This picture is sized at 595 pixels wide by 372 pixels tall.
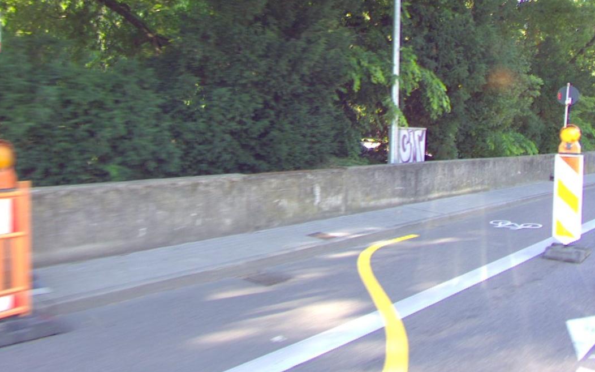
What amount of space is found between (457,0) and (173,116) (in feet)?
31.3

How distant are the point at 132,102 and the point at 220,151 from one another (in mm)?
2403

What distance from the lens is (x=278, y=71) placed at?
9786 mm

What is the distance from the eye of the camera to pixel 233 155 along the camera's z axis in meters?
10.00

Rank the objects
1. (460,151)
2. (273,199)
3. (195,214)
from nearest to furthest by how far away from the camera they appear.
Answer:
(195,214) → (273,199) → (460,151)

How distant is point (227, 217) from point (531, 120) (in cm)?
1500

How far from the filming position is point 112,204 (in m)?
6.00

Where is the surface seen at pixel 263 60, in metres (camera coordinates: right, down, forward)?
(-0.57, -2.03, 9.40)

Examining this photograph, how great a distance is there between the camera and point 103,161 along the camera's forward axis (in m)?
7.12

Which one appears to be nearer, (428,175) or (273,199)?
(273,199)

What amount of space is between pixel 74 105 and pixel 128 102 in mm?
808

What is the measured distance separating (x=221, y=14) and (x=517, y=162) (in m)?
10.4

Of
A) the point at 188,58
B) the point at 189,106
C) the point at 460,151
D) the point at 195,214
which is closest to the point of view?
the point at 195,214

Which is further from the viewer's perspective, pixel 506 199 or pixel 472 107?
pixel 472 107

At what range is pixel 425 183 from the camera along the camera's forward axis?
12223mm

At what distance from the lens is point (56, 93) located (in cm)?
648

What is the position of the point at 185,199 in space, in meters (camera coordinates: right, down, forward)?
(-1.39, 0.17, 6.87)

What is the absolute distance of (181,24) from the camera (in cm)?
942

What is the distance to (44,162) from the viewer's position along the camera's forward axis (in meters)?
6.51

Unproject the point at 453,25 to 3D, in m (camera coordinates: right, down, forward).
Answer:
(3.83, -3.89, 14.70)

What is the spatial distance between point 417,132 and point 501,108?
510cm

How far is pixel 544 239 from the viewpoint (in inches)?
349

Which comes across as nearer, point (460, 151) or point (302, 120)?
point (302, 120)
